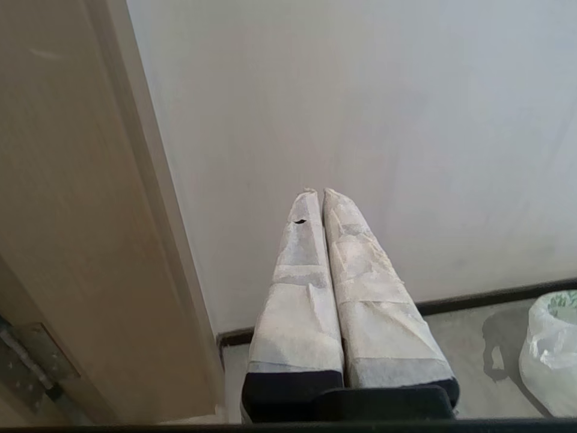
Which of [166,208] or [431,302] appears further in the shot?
[431,302]

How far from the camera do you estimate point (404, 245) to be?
787mm

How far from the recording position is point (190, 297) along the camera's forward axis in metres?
0.56

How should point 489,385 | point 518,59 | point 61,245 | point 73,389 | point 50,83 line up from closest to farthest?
point 50,83 < point 61,245 < point 518,59 < point 73,389 < point 489,385

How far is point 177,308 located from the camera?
1.806 ft

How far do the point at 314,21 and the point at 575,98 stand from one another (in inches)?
17.89

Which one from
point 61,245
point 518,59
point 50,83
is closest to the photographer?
point 50,83

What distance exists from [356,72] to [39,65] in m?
0.38

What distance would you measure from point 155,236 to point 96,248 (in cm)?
7.2

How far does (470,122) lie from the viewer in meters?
0.63

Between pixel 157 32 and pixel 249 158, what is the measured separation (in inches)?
8.37

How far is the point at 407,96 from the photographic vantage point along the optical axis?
58.3 centimetres

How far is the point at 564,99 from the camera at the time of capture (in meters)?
0.63

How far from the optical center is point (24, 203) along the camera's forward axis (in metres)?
0.41

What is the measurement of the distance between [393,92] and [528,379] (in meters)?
0.64

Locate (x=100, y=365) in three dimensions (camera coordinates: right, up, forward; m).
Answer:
(-0.296, -0.234, 0.608)

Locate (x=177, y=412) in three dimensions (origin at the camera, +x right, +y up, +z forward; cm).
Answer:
(-21.1, -37.3, 73.4)

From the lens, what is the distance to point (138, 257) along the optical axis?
483mm

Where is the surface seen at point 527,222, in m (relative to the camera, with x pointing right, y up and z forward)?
(0.490, -0.012, 0.803)

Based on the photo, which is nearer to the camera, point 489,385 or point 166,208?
point 166,208

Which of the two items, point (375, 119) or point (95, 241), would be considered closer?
point (95, 241)

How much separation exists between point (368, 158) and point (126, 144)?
383mm

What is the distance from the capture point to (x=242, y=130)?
576mm
